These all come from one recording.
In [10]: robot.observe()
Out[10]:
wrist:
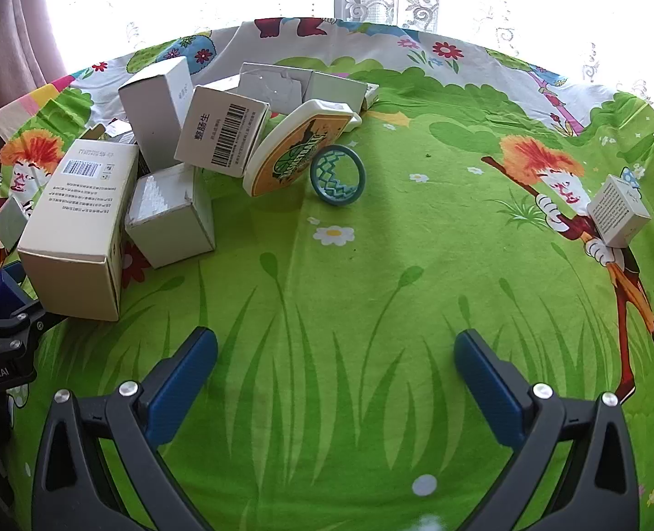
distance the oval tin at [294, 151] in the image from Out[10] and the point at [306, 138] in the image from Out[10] 9 mm
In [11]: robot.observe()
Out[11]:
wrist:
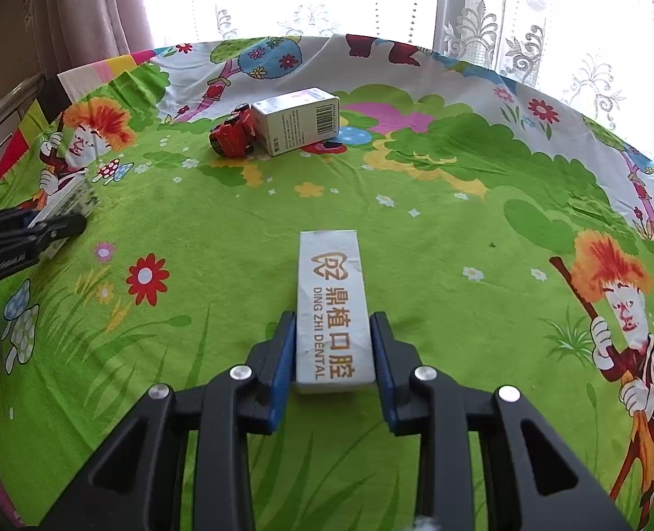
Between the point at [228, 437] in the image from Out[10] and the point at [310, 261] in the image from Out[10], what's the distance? 90 mm
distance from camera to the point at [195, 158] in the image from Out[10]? 121 mm
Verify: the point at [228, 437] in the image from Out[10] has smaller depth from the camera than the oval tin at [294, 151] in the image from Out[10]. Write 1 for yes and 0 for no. 1
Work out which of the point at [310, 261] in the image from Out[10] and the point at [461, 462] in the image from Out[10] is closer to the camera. the point at [461, 462] in the image from Out[10]
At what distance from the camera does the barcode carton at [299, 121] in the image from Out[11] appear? 209 mm
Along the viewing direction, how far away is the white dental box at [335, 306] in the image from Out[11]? 113 mm
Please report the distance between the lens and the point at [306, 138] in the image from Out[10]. 123 mm
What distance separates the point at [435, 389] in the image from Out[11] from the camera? 68 mm
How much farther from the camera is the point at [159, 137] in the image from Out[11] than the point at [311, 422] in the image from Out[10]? 176 mm
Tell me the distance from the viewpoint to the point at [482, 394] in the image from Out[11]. 68 mm
